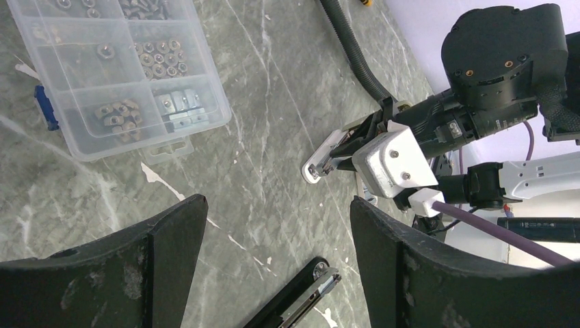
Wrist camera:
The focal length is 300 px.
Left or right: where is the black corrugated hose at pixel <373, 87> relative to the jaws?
Right, I think.
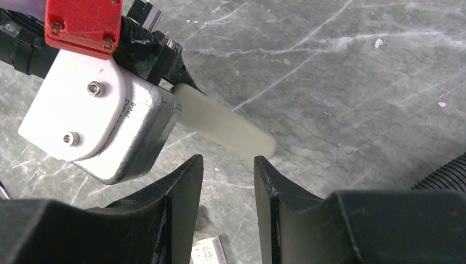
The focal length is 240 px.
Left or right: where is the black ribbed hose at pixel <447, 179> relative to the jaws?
Right, I think.
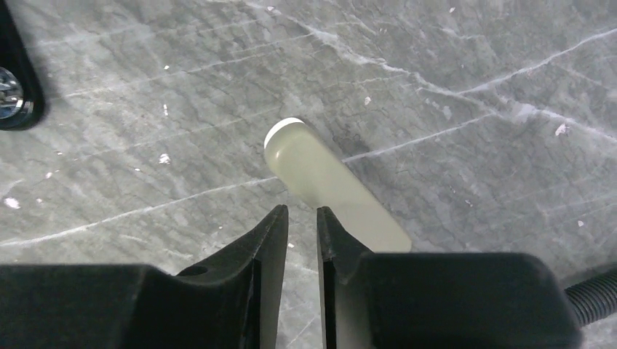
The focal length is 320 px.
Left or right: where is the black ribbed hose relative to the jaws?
Right, I think.
